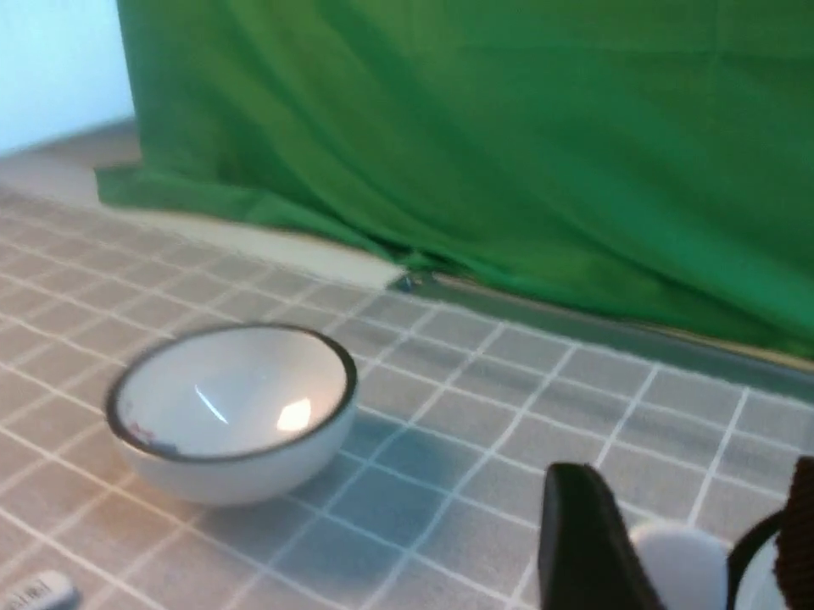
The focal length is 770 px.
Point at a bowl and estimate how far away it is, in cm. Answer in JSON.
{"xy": [230, 409], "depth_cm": 38.2}
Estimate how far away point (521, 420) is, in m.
0.407
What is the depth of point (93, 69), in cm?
141.3
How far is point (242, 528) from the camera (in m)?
0.346
